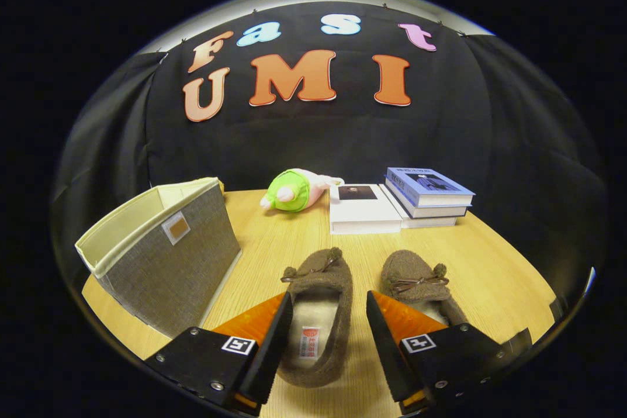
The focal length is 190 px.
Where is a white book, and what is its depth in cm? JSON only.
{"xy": [364, 214], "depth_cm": 44.3}
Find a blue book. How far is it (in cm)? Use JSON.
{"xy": [429, 189], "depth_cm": 40.4}
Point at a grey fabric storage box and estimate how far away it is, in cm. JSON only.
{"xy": [185, 240], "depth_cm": 19.1}
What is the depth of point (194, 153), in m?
0.73
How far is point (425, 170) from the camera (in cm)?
56.6
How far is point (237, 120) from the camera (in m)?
0.67
